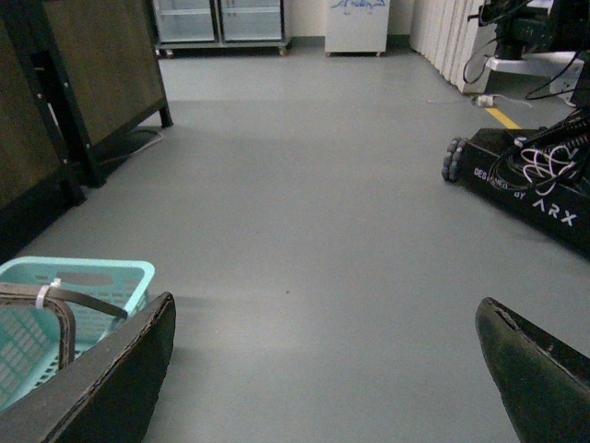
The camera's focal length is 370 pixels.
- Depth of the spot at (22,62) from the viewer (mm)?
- 983 millimeters
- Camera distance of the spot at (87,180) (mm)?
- 1292 millimeters
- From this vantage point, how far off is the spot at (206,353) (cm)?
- 72.0 centimeters
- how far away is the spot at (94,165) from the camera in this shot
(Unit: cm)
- 127.6 centimeters
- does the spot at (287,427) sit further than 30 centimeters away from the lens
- Yes
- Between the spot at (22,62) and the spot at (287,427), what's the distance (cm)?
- 112.7 centimeters
